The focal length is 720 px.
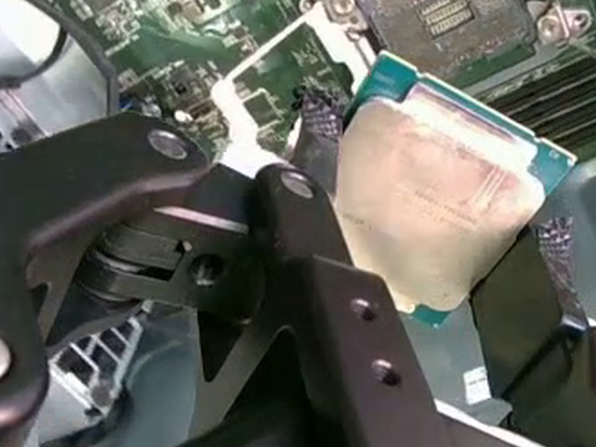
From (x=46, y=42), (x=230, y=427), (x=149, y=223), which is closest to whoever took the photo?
(x=230, y=427)

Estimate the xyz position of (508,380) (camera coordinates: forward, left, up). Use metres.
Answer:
(0.130, -0.039, -0.029)

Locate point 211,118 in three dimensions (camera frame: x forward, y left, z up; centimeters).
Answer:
(32.8, 3.8, 4.7)

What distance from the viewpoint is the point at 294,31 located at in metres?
0.302

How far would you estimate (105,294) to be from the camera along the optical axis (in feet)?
0.338

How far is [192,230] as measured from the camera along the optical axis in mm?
102

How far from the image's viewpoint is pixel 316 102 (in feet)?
0.460

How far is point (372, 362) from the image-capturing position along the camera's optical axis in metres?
0.078

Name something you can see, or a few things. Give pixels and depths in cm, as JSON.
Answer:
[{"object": "cpu", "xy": [435, 190], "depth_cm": 14.1}]

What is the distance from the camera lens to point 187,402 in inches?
13.68

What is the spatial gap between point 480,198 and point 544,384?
1.56 inches

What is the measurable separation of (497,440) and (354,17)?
0.232m

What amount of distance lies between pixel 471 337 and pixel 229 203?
0.188 metres

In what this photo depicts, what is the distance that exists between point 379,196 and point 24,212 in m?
0.077

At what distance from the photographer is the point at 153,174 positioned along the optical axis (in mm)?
98

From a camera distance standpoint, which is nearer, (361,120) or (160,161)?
(160,161)

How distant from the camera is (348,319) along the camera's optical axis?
8.3 centimetres

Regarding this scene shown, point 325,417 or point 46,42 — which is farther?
point 46,42
